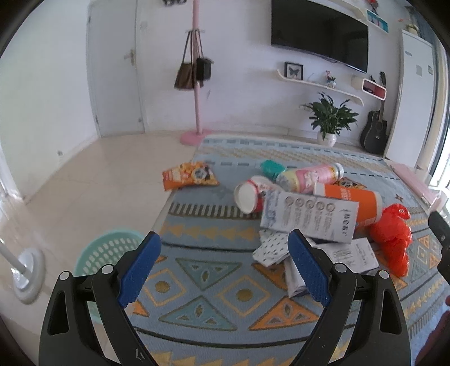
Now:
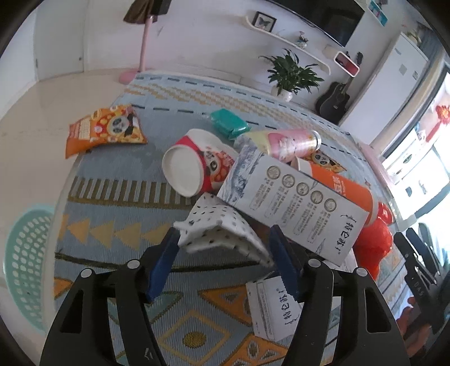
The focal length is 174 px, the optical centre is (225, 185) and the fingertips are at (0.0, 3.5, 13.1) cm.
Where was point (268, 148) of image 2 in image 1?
[296, 180]
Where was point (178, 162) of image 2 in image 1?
[243, 193]
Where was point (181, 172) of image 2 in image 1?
[244, 199]
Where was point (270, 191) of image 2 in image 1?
[290, 213]
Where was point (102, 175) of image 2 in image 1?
[192, 202]
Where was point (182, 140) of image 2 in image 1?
[244, 180]
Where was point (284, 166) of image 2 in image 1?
[295, 195]
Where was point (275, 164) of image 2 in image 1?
[289, 195]
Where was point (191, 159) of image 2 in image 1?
[250, 190]
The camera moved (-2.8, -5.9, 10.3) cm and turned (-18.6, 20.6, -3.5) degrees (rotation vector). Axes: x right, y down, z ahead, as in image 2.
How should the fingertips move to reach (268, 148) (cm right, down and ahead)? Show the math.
Same point in image 1: (296, 180)
Lens distortion: too large to triangulate
Depth by eye ≈ 18.8 cm
Right of the camera ≈ 4.8 cm
Down from the camera ≈ -4.2 cm
From the fingertips = (right, down, depth) − fingertips = (4.8, -4.2, 18.8) − (0.0, 3.5, 13.1) = (4.8, -7.7, 5.7) cm
Between the fingers? no
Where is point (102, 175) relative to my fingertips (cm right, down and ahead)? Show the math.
Same point in image 1: (192, 202)
Lens distortion: large, but it has little effect on this depth
Without the rotation = (192, 202) rotated by (18.6, -20.6, 3.5) degrees = (117, 138)
Parallax in y = 138 − 175 = -37 px
Pixels from centre = 138 − 185 = -47 px
Depth = (focal length × move down − pixels from centre × move ahead) ÷ parallax = (174 × (-5.9) − (-47) × 10.3) ÷ (-37) = (-1026.6 − (-484.1)) ÷ (-37) = -542.5 ÷ (-37) = 14.7 cm
Right of the camera ≈ -12.7 cm
Down from the camera ≈ -1.1 cm
From the fingertips = (right, down, depth) − fingertips = (-12.7, -1.1, 14.7) − (0.0, 3.5, 13.1) = (-12.7, -4.6, 1.6) cm
Between the fingers? no
